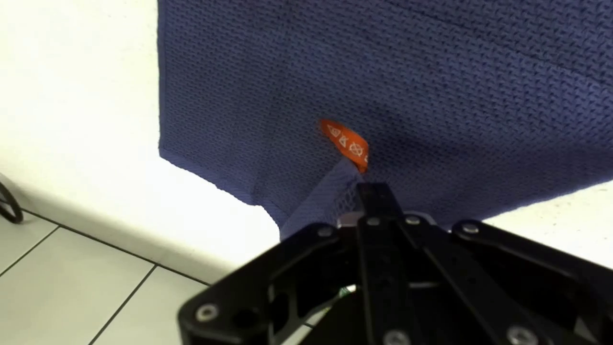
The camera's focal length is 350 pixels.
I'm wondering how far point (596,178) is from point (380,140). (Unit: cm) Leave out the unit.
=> 14.0
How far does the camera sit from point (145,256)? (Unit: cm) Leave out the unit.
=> 56.2
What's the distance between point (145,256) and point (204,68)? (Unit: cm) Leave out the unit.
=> 39.8
